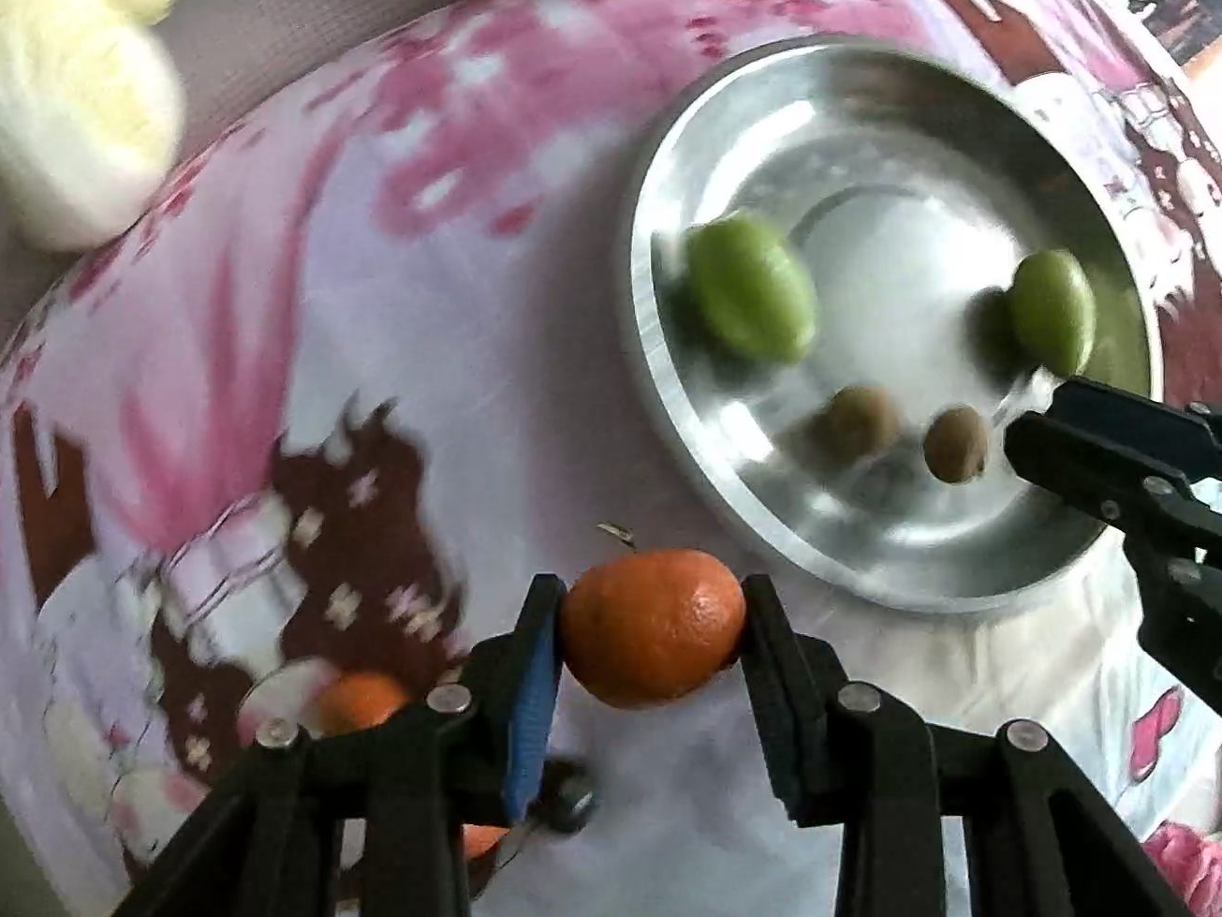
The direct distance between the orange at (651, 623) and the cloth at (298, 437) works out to 6.3 inches.
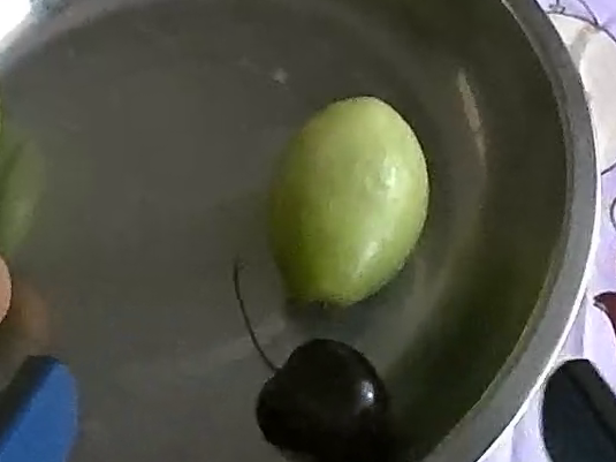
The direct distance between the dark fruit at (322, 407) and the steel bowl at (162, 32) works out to 6.0 inches.
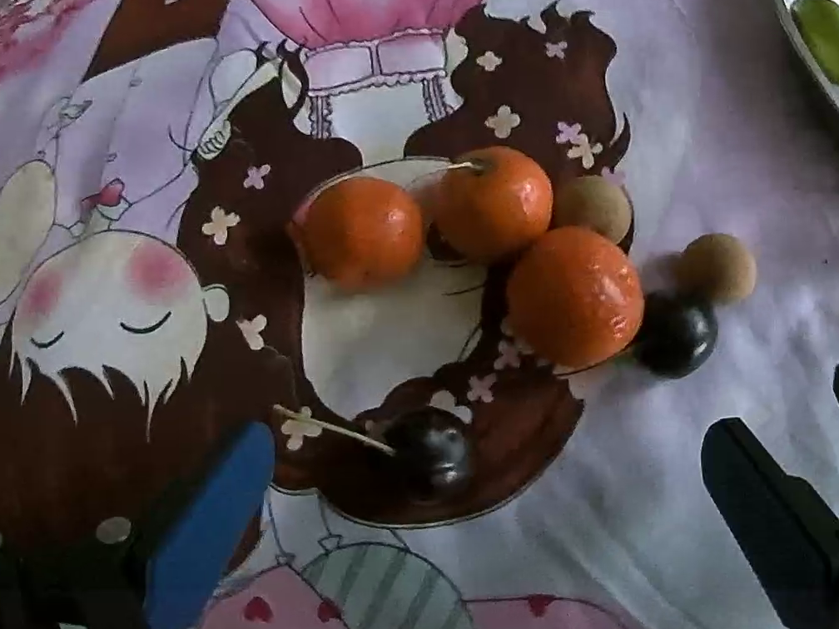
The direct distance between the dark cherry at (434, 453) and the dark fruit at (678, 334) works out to 3.2 inches.
